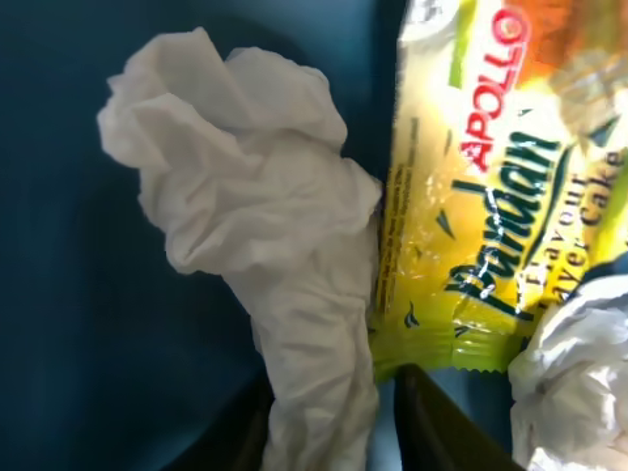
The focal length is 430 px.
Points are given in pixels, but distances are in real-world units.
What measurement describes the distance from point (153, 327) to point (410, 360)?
0.196ft

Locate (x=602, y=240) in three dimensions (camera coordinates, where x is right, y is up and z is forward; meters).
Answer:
(0.059, -0.001, 0.083)

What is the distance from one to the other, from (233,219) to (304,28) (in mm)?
49

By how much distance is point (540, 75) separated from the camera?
7.4 centimetres

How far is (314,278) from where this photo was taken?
0.075 metres

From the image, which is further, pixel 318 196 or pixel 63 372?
pixel 63 372

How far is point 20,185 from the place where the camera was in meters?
0.098

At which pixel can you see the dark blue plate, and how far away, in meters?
(21, 326), 0.099 meters

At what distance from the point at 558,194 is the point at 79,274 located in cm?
10.4

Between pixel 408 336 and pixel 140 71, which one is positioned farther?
pixel 408 336

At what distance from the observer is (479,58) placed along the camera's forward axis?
0.074 m

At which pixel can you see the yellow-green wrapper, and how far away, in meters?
(489, 224), 0.083 meters

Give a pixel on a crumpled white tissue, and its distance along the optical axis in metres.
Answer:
(242, 183), 0.074 metres

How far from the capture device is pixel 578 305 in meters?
0.088

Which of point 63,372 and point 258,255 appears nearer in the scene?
point 258,255

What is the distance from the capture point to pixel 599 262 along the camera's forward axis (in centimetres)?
8.6

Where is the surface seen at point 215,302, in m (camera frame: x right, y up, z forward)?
(-0.023, -0.016, 0.101)

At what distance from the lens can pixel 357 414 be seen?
0.077 m

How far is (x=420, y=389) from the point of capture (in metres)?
0.077
